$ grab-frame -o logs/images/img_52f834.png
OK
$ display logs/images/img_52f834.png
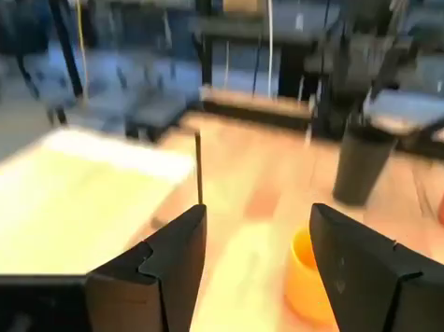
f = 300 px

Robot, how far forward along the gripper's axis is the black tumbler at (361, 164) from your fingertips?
Roughly 0.346 metres.

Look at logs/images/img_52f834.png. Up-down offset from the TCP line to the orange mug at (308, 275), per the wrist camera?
0.158 metres down.

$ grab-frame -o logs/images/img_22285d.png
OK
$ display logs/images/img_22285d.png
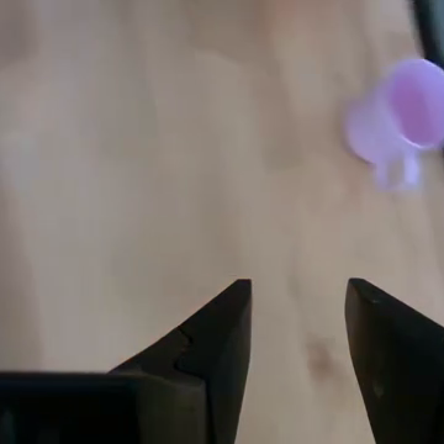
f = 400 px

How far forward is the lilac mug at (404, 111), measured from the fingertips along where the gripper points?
Roughly 0.356 metres.

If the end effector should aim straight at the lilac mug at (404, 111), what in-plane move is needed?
0.146 metres right and 0.025 metres up.

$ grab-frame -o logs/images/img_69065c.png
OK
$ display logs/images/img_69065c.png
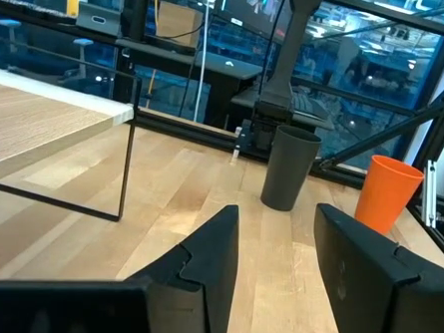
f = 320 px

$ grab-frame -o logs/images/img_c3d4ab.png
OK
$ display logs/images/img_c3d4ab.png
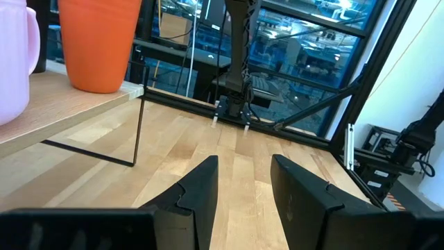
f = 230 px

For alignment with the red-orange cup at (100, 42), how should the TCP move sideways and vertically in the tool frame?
0.145 metres left and 0.060 metres up.

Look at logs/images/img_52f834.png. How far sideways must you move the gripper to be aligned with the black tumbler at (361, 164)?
0.191 metres right.

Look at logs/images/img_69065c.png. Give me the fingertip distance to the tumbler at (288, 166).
Roughly 0.422 metres.

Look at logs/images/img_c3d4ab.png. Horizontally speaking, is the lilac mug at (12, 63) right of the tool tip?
No.

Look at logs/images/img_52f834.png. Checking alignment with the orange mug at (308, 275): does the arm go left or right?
Right.

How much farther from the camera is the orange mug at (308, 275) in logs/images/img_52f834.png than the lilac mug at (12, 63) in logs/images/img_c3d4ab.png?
0.172 metres.

